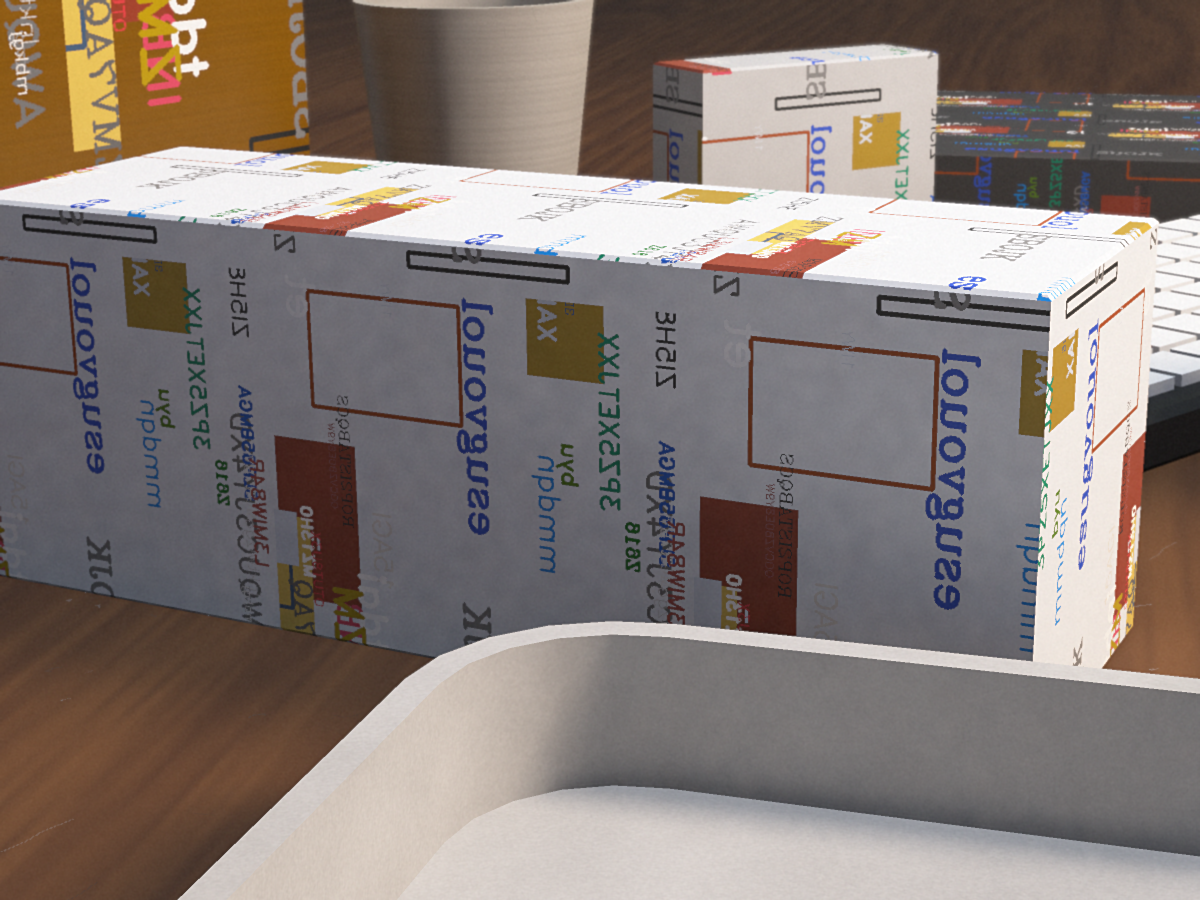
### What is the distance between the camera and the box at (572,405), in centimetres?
35.5 centimetres

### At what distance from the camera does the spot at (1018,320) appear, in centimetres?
31.6 centimetres

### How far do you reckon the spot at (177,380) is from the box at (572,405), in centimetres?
8.2 centimetres

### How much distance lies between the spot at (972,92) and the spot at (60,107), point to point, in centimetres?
52.0 centimetres

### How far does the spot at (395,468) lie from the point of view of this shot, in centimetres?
37.5 centimetres

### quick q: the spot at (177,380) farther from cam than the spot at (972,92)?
no

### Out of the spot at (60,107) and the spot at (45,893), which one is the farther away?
the spot at (60,107)

